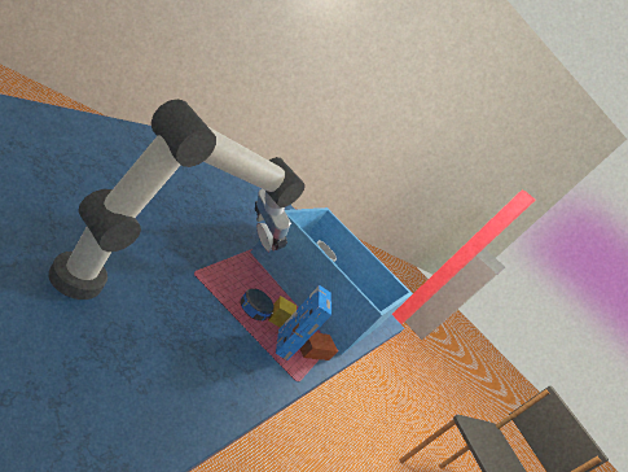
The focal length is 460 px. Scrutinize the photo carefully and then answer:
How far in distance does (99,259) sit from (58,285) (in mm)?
87

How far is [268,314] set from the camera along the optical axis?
1.127 m

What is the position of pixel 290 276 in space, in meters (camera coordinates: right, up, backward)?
(-0.067, -0.117, -1.309)

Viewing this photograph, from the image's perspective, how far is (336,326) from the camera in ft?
4.123

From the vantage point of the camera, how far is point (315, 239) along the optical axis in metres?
1.590

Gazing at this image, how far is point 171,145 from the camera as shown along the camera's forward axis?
28.64 inches

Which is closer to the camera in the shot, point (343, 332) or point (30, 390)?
point (30, 390)

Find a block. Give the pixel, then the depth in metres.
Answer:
(319, 348), 1.139 metres

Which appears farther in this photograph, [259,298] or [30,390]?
[259,298]

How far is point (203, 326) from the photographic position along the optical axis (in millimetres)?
991

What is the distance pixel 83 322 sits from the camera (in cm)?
79.3

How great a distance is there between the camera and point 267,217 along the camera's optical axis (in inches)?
44.90

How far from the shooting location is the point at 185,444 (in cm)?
74.4

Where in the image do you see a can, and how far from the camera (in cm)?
(257, 304), 111.8 cm

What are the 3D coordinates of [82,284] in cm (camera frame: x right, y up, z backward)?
(-42.3, -8.8, -81.0)

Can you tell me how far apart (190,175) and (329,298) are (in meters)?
0.706

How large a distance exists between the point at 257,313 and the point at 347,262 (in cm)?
50.9

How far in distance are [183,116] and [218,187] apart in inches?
33.26

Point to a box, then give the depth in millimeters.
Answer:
[303, 323], 1036 millimeters

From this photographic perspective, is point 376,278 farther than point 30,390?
Yes
